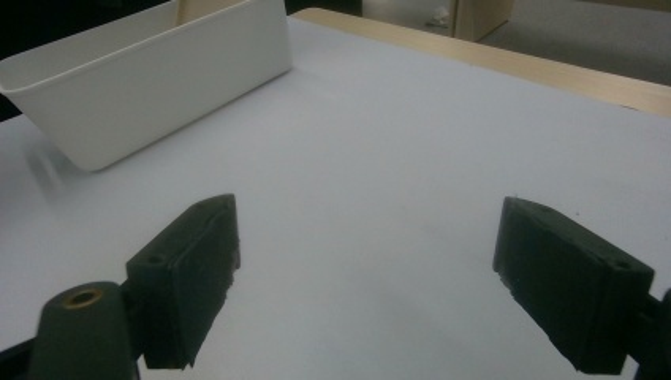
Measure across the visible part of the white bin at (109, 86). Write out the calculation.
Actual size ≈ 25.4 cm
Opposite edges: (32, 120), (287, 32)
Size in the image = sqrt((287 - 32)^2 + (120 - 32)^2) = 270 px
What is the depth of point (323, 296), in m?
0.213
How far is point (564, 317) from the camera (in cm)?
7.3
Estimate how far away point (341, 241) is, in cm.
24.1
